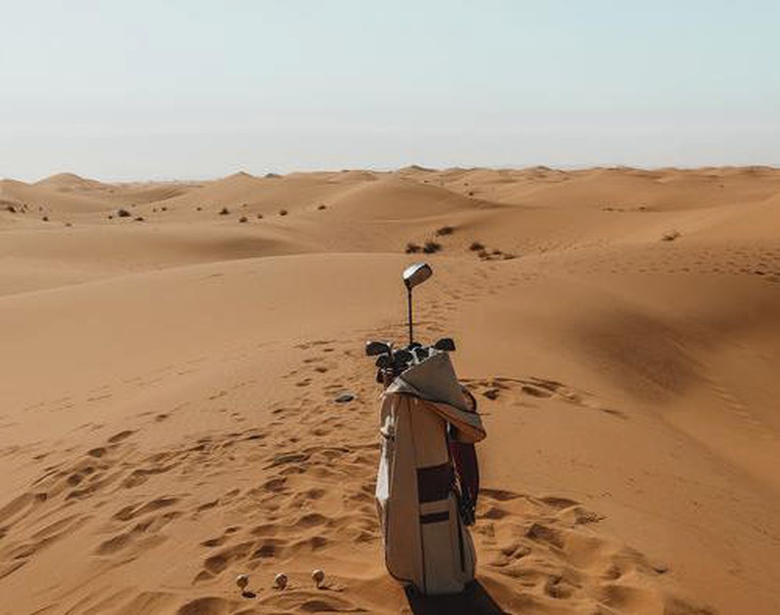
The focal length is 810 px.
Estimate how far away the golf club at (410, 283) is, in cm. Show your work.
Edge pixels: (430, 264), (408, 342)
Physical size ≈ 37.3 cm
Apparent size = √((430 - 408)² + (342 - 264)²) = 81 px
Distance = focal length · physical size / apparent size = 810 · 37.3 / 81 = 373.0 cm
